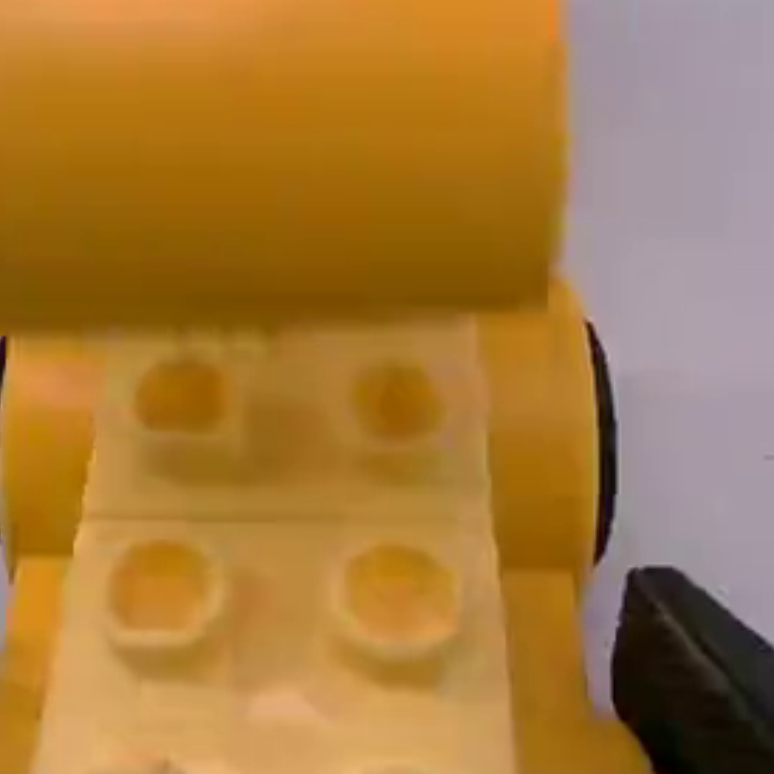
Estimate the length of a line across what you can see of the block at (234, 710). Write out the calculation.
Real span ≈ 3.0 cm
Endpoints: (46, 710), (509, 710)
Span in the image = 509 - 46 = 463 px
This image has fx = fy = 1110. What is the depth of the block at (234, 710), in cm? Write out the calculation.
Distance = focal length * real span / span in the image = 1110 * 3.0 / 463 = 7.2 cm
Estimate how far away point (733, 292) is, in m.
0.148
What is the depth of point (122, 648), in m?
0.072
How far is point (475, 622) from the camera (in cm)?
7.5
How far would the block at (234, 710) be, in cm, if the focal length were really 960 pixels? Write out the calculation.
Distance = focal length * real span / span in the image = 960 * 3.0 / 463 = 6.2 cm
